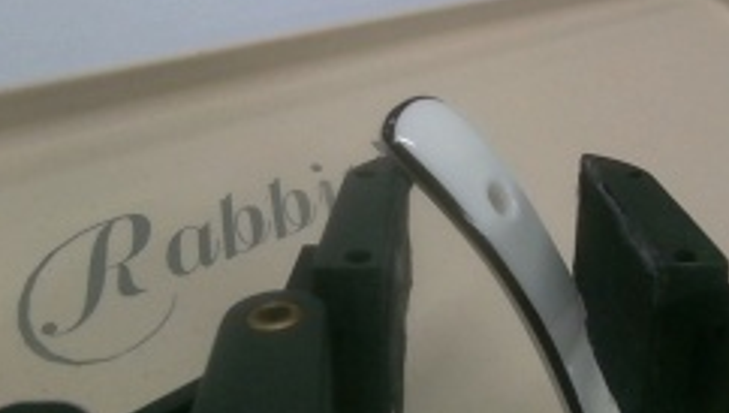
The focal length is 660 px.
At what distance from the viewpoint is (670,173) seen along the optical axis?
222 mm

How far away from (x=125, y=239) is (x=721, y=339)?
12.4cm

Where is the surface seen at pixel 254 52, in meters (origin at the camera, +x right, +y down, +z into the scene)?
(-0.031, -0.045, 0.191)

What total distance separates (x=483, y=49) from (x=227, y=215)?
12.2 centimetres

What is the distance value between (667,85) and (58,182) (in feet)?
0.734

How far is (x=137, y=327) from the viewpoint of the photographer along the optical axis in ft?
0.462

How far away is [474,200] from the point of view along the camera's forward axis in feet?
0.307

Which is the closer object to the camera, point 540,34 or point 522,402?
point 522,402

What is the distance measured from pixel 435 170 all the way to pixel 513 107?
0.138m

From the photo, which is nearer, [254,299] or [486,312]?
[254,299]

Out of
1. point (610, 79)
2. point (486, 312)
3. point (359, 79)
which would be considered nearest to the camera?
point (486, 312)

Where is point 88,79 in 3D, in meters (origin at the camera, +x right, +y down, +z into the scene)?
(-0.068, -0.032, 0.168)

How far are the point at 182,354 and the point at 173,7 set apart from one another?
117 mm

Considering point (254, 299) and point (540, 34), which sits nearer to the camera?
point (254, 299)

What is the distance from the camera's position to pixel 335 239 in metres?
0.082

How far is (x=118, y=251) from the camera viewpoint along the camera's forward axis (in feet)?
0.493

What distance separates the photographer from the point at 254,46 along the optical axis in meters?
0.190

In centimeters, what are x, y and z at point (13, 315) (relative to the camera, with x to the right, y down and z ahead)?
(-6.8, 2.1, 13.7)

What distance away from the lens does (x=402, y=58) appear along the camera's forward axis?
0.219m

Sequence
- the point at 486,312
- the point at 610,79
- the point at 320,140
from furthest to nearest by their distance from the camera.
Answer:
the point at 610,79, the point at 320,140, the point at 486,312

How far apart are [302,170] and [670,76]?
17.5 cm

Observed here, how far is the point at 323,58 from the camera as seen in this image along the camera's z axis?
0.670 ft

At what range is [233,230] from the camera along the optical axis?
0.529ft
